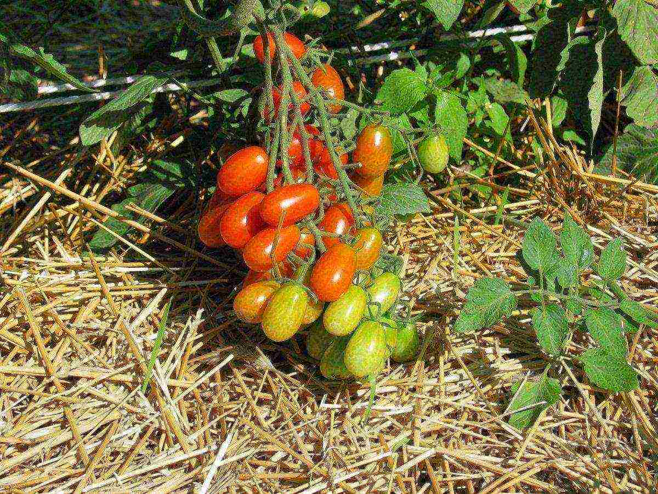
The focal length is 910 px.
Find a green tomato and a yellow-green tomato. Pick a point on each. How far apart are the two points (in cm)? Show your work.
Green tomato: at (366, 348), depth ≈ 59.3 cm
Yellow-green tomato: at (285, 312), depth ≈ 57.7 cm
Offset in the image plane ≈ 5.8 cm
Depth offset = 59.3 - 57.7 = 1.6 cm
Distance = √(offset in the image plane² + depth offset²) = √(5.8² + 1.6²) = 6.0 cm
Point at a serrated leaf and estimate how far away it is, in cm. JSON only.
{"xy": [486, 305], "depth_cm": 64.3}
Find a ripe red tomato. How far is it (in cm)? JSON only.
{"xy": [289, 203], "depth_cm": 57.1}
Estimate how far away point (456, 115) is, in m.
0.730
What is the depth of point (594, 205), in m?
0.810
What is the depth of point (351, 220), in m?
0.609
